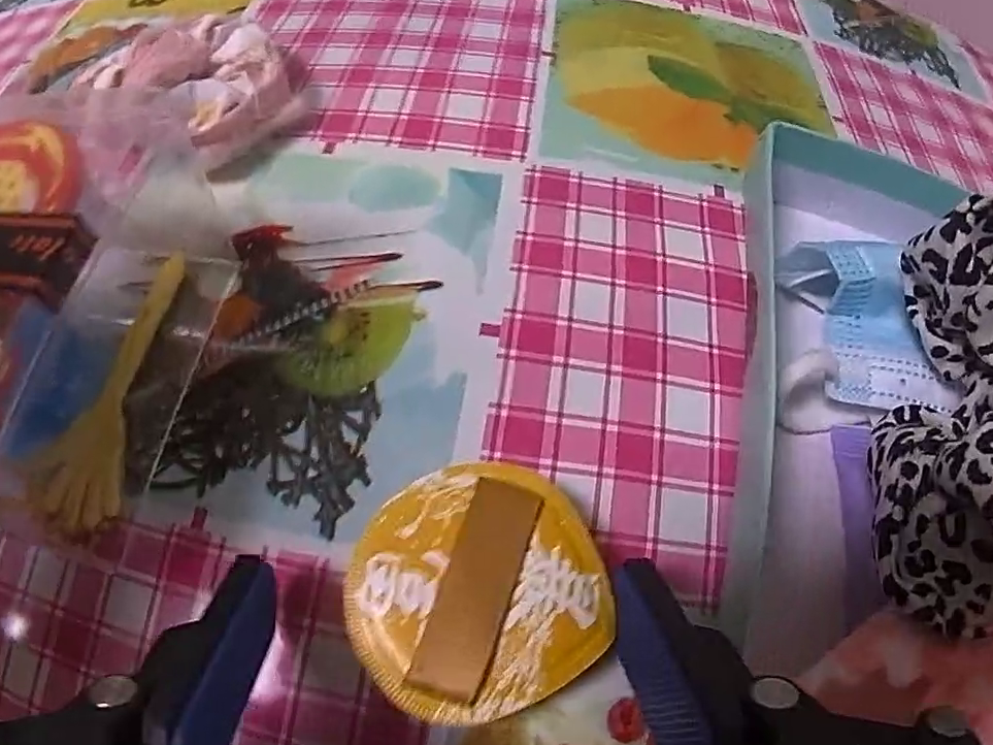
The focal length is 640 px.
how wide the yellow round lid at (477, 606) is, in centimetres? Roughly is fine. 5 centimetres
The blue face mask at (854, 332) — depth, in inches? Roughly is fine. 5 inches
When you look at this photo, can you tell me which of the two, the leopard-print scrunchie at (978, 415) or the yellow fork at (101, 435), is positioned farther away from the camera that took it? the yellow fork
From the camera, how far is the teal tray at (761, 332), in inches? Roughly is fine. 5 inches
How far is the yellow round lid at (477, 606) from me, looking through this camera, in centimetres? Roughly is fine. 11 centimetres
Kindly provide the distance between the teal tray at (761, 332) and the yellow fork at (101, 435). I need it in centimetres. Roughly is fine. 16 centimetres
